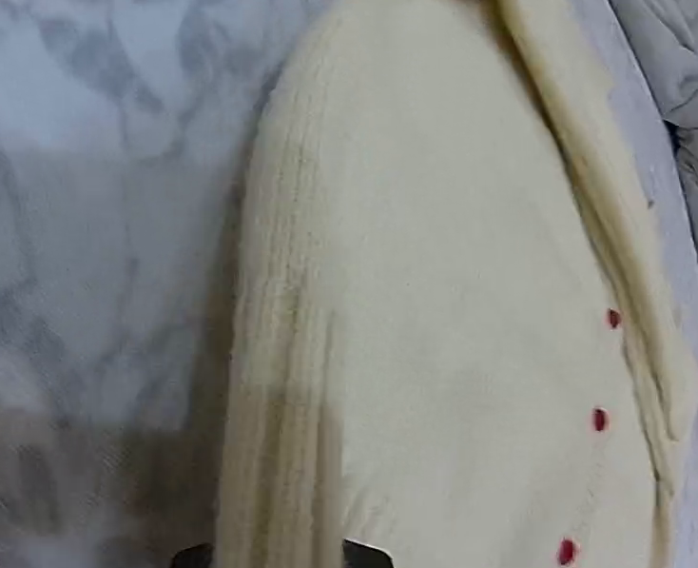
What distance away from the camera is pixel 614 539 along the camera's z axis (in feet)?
1.00

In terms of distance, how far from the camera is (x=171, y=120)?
131 millimetres

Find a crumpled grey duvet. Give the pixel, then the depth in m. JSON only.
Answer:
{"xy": [693, 45], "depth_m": 0.985}

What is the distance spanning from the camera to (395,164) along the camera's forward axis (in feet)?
0.60

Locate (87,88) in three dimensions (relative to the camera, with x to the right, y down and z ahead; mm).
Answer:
(-56, -44, 115)

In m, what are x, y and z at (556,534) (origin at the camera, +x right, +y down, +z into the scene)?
(0.096, 0.109, 0.236)

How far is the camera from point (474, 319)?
20.6 centimetres

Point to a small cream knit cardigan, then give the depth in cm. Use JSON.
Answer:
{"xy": [436, 264], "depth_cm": 19.3}

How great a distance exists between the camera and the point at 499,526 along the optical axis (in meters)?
0.20

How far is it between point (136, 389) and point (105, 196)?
4.1cm

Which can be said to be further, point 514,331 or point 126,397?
point 514,331

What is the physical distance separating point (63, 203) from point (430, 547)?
138 millimetres

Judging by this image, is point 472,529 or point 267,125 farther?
point 472,529

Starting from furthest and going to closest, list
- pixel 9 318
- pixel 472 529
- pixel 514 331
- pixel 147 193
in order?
1. pixel 514 331
2. pixel 472 529
3. pixel 147 193
4. pixel 9 318

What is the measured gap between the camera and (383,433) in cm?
15.7

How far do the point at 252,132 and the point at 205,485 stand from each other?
0.09m

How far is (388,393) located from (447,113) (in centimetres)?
11.4

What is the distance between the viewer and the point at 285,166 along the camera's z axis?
0.13 m

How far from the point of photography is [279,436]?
95 millimetres
